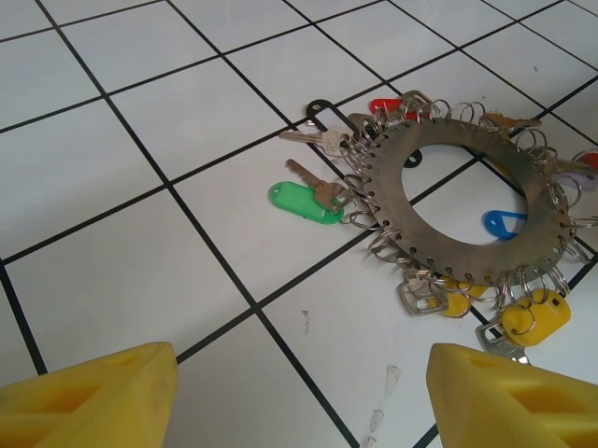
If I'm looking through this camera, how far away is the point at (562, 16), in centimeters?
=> 40.3 cm.
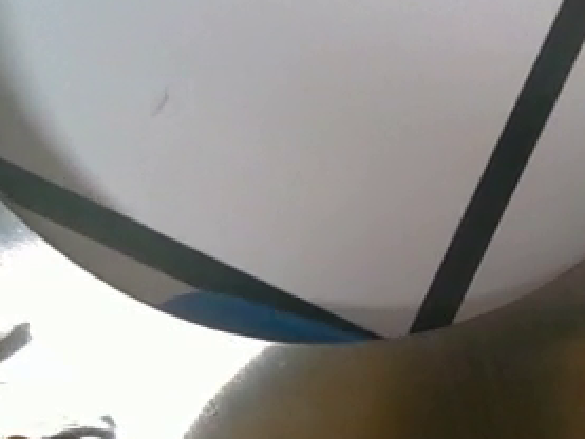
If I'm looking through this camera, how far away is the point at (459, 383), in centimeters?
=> 8.5 cm.
